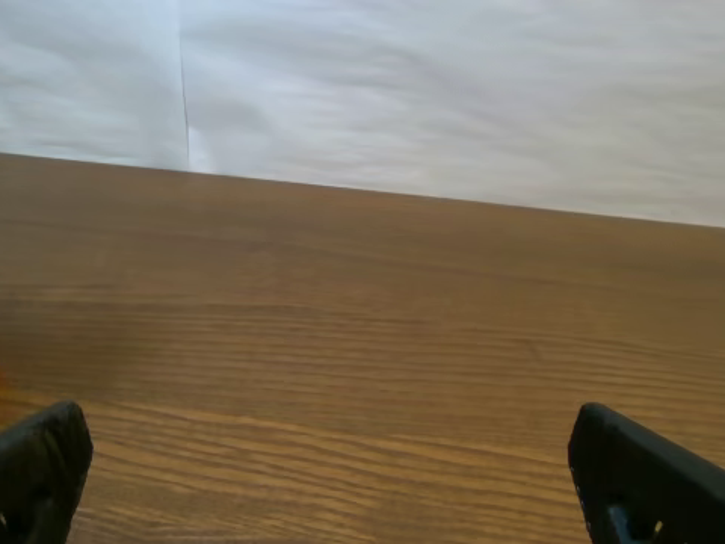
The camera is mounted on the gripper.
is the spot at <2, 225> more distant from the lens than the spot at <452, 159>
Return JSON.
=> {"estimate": false}
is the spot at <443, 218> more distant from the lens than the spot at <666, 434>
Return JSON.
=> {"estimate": true}
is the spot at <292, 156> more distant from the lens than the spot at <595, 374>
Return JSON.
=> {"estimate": true}
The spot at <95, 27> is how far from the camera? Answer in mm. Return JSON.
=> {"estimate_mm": 538}
